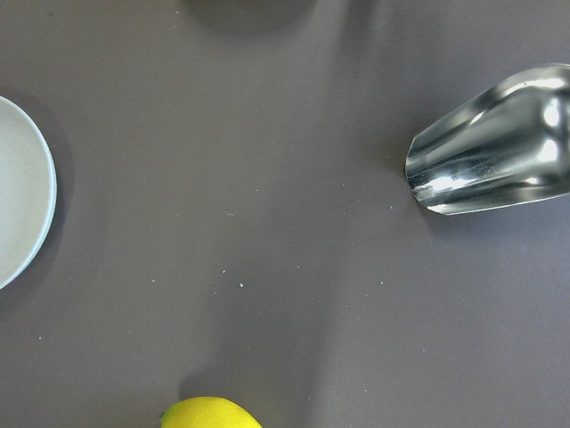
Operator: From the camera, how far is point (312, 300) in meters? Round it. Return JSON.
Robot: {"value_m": 0.35}
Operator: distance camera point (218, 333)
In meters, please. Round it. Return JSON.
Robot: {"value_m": 0.35}
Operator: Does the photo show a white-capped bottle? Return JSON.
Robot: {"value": false}
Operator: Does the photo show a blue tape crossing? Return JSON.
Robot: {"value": false}
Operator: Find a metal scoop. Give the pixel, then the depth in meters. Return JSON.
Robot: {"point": [490, 143], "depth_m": 0.31}
